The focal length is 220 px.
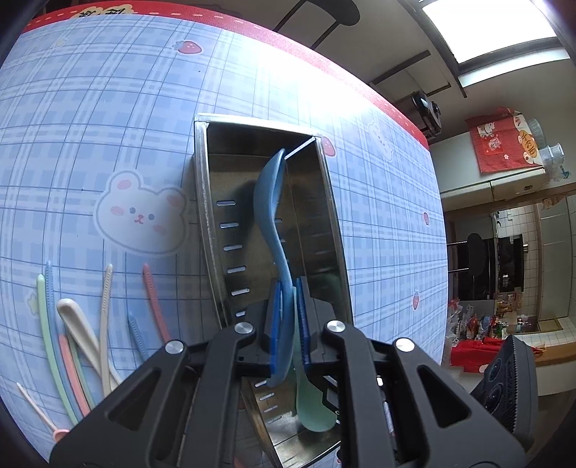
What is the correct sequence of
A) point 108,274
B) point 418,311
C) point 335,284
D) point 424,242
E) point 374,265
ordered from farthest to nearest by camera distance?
1. point 424,242
2. point 418,311
3. point 374,265
4. point 335,284
5. point 108,274

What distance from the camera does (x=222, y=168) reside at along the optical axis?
0.508 ft

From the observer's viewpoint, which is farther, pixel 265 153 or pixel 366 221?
pixel 366 221

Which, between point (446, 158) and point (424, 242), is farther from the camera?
point (446, 158)

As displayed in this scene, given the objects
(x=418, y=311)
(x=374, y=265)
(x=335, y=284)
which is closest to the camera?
(x=335, y=284)

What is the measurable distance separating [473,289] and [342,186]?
362.2 cm

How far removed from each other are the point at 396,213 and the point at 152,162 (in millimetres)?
301

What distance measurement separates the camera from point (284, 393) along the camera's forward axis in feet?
0.52

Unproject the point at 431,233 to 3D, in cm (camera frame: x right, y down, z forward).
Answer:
(28.3, 0.3, 37.3)

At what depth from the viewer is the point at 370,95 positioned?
1.057ft

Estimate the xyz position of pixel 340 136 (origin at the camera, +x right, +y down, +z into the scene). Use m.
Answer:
(0.063, -0.114, 0.244)

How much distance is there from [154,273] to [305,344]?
0.341 feet

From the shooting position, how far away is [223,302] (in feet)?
0.34

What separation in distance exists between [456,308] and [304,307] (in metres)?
3.02

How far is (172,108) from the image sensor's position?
137 millimetres

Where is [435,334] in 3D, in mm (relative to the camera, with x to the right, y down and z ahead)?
(313, 217, 357)

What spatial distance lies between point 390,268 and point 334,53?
1.14 meters

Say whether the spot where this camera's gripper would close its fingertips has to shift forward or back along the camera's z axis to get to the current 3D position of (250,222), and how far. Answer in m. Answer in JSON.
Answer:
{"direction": "forward", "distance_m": 0.034}

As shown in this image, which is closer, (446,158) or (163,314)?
(163,314)

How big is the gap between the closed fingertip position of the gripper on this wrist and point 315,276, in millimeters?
47

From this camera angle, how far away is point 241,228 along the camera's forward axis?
159 millimetres

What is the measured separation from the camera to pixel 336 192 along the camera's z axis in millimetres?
223

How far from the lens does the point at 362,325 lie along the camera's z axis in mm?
223

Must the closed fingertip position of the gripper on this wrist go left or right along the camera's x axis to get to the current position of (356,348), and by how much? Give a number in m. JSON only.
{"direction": "right", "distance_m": 0.023}

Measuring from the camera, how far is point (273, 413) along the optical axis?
5.79 inches

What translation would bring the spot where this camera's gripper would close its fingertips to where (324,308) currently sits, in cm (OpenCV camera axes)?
(1.6, -0.2, -4.0)

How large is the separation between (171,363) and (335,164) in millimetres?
228
